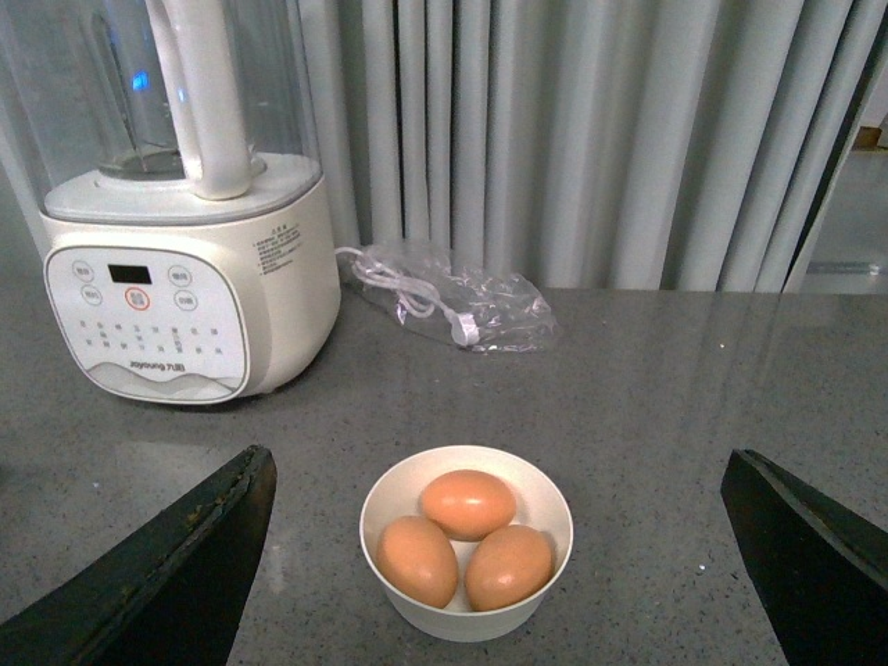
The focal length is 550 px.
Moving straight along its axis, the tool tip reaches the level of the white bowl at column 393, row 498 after 0.167 m.
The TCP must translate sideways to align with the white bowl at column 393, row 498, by 0.040 m to the left.
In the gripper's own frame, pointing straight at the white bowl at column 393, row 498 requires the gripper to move down.
